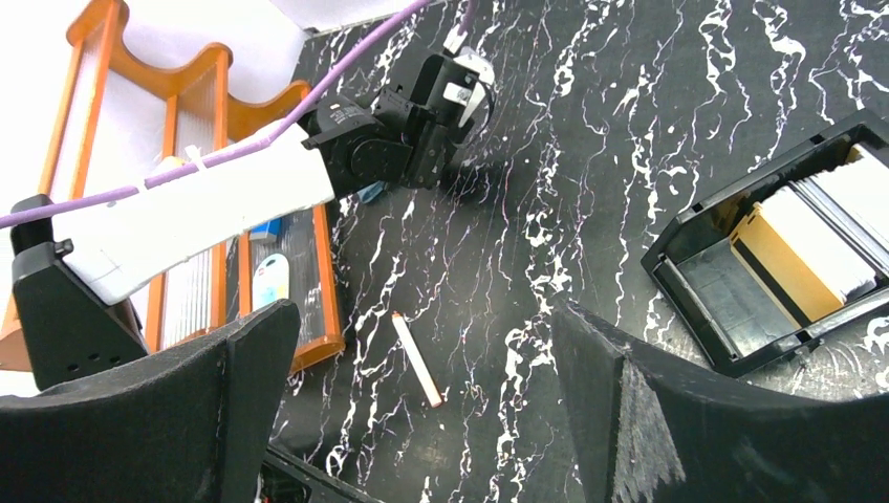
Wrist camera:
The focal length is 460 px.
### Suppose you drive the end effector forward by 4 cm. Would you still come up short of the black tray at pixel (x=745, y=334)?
Yep

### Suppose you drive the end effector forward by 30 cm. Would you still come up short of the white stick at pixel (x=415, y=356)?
Nope

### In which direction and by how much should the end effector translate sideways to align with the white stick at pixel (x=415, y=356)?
Left by 2.4 cm

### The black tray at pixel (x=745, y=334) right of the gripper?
Yep

